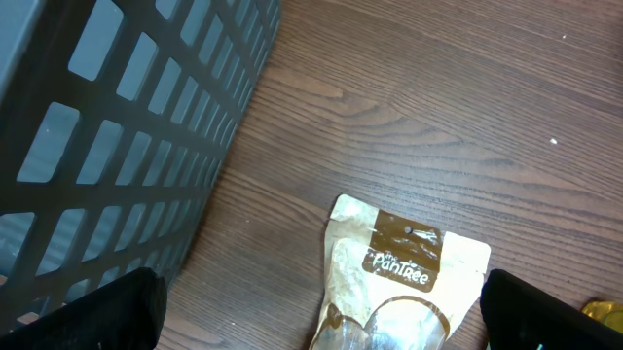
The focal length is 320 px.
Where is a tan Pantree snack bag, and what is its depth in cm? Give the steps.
Location: (405, 268)
Edges: (324, 271), (469, 307)
Apparent size = sqrt((469 - 324)^2 + (307 - 271)^2) = 149 px
True size ≈ 14.3 cm
Depth = focal length * true size / apparent size = 320 * 14.3 / 149 = 30.7 cm
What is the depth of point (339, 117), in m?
0.330
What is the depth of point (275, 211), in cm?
32.7
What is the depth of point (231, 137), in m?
0.310
